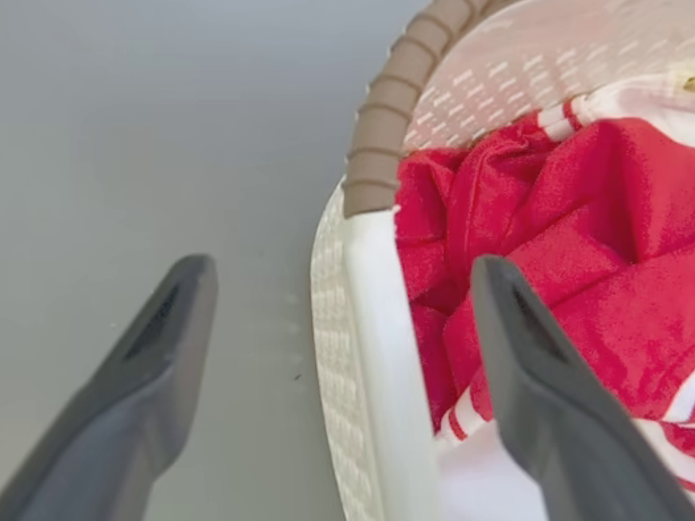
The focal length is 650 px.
distance camera to the surface at (481, 216) = 20.2 centimetres
real distance the surface at (551, 280) to the surface at (571, 259) = 0.9 centimetres
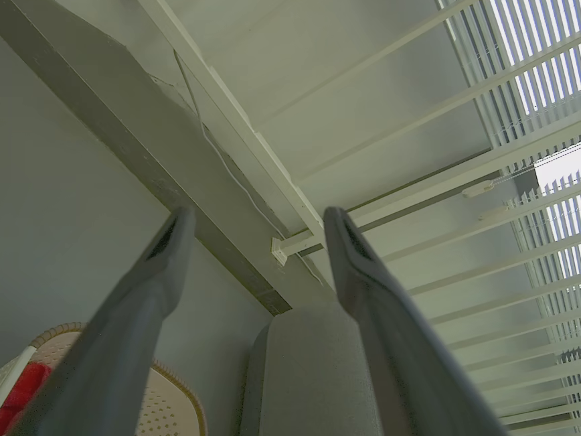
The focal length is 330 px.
distance camera to the surface at (95, 211) = 56.7 centimetres
real distance the surface at (573, 19) to the surface at (376, 347) = 92.4 centimetres
